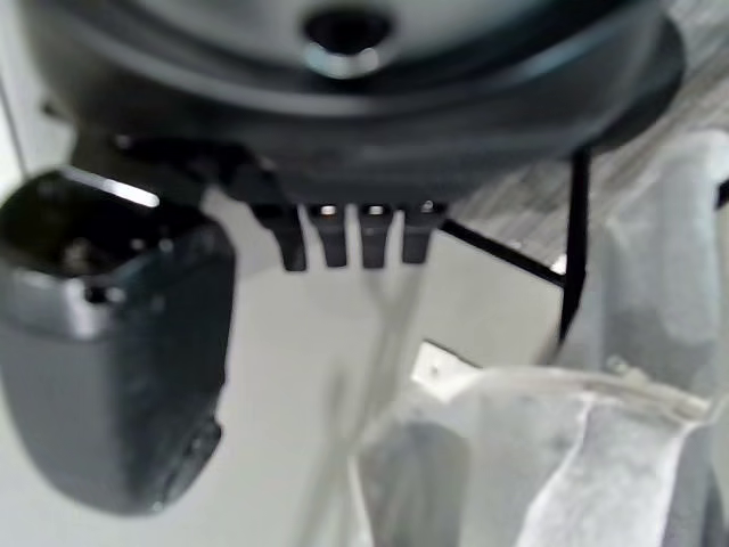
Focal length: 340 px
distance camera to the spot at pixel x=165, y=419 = 6.3 cm
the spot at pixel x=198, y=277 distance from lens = 6.1 cm
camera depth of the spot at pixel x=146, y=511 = 6.6 cm
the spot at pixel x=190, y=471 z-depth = 7.8 cm
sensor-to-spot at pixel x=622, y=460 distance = 6.3 cm
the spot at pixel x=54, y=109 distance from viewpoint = 21.6 cm
